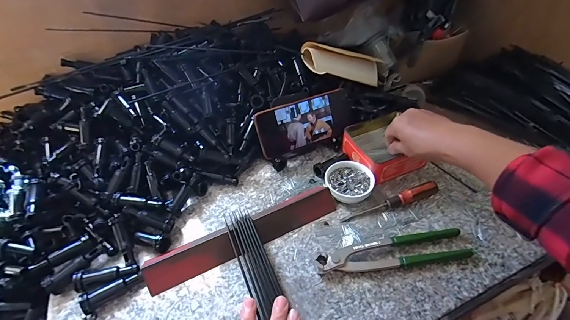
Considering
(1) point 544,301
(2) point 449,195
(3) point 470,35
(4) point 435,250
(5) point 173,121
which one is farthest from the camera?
(3) point 470,35

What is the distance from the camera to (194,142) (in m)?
0.49

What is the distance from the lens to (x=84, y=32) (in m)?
0.53

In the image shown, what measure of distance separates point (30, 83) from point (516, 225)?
780 mm

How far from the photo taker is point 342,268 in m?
0.35

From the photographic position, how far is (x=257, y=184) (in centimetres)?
46.8

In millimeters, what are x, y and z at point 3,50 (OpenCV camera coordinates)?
(-468, -182, 504)

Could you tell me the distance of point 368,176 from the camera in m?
0.44

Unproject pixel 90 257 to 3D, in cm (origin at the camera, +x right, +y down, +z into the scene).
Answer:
(-24.3, 12.3, 36.9)

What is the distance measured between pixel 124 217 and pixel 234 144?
19.2 centimetres

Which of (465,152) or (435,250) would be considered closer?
(465,152)

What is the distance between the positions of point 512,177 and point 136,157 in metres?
0.49

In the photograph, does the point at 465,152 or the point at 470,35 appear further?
the point at 470,35

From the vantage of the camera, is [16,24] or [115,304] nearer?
[115,304]

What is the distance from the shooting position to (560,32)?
2.156 ft

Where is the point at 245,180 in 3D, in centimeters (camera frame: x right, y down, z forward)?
(-6.4, 3.4, 47.6)

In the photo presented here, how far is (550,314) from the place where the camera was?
0.67 meters

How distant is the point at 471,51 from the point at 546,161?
662 mm

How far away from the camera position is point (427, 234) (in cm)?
38.6

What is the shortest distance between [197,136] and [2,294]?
12.02 inches

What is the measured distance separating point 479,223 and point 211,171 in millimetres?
409

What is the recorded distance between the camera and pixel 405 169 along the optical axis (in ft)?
1.53

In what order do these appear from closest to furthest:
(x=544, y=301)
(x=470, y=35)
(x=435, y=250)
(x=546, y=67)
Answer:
(x=435, y=250) < (x=546, y=67) < (x=544, y=301) < (x=470, y=35)
